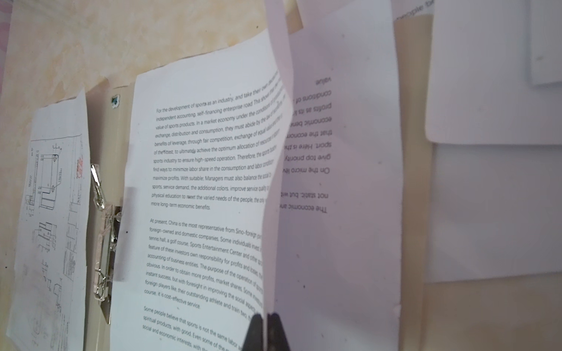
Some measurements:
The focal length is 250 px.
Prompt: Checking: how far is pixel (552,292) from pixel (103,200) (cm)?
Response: About 29.7 cm apart.

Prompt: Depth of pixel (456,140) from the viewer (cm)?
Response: 11.0 cm from the camera.

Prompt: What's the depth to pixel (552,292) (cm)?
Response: Around 9.4 cm.

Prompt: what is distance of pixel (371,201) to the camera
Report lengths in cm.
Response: Looks like 12.1 cm.

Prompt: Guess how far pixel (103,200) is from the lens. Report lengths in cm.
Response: I'd say 22.7 cm.

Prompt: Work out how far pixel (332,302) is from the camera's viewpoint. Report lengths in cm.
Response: Somewhere near 12.5 cm.

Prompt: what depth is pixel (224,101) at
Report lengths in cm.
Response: Somewhere near 17.1 cm.

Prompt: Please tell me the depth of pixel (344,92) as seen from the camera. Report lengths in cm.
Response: 13.3 cm from the camera.

